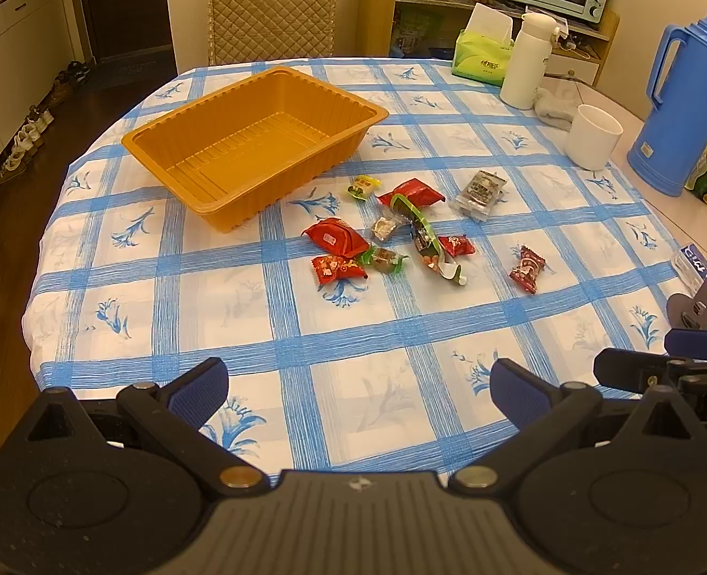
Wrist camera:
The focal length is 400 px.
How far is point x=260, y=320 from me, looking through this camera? That's 35.9 cm.
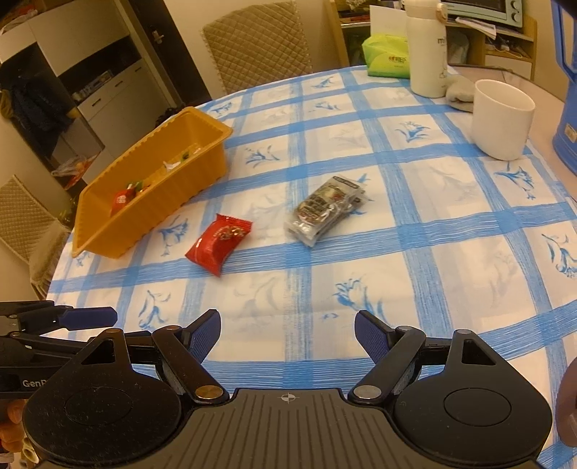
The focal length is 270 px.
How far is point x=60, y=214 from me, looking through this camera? That's 163.9 cm.
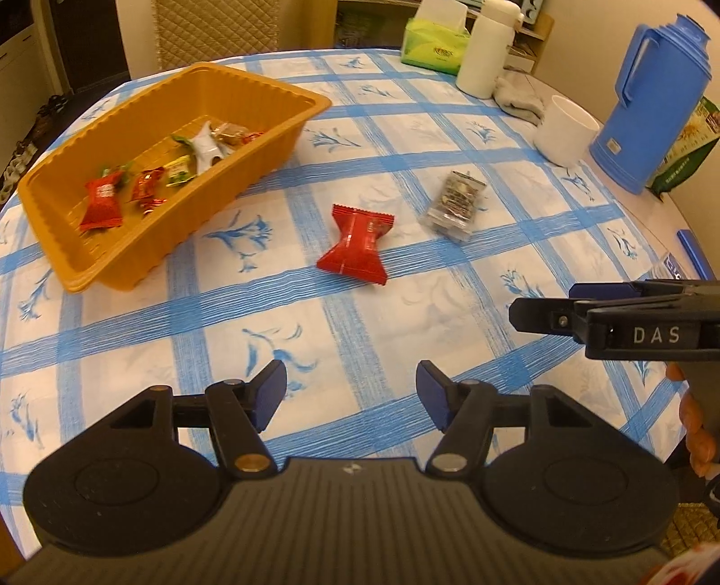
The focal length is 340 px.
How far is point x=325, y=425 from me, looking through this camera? That's 19.9 cm.
